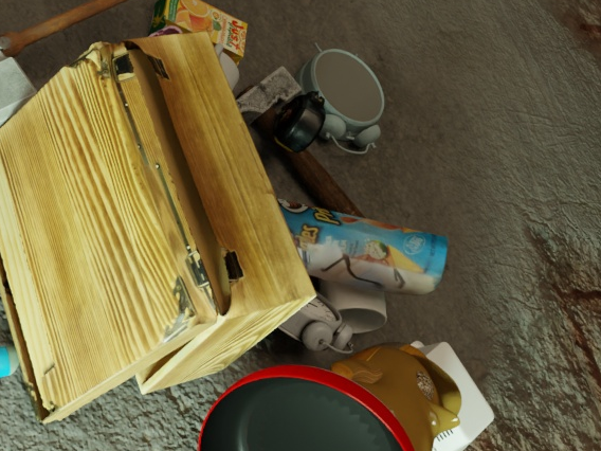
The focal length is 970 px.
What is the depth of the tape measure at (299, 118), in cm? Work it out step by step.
Edges: (299, 93), (299, 152)
Physical size ≈ 7.1 cm
Size in pixels = 152 − 93 = 59 px
Depth = focal length × physical size / size in pixels = 970 × 7.1 / 59 = 116.7 cm
